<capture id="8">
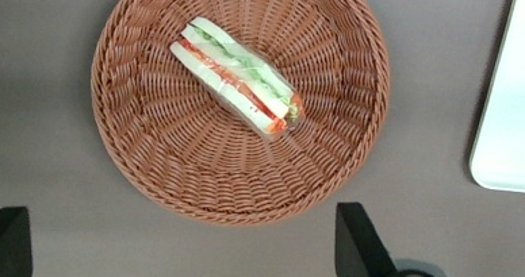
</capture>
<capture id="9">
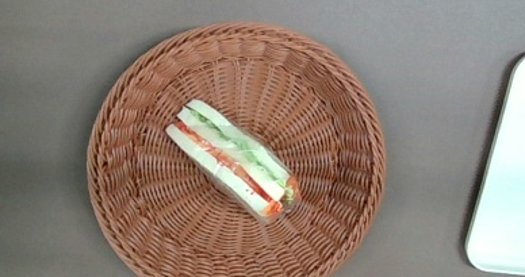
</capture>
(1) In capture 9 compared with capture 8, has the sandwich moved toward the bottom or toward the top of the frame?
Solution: toward the bottom
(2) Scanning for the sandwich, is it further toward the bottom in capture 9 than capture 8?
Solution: yes
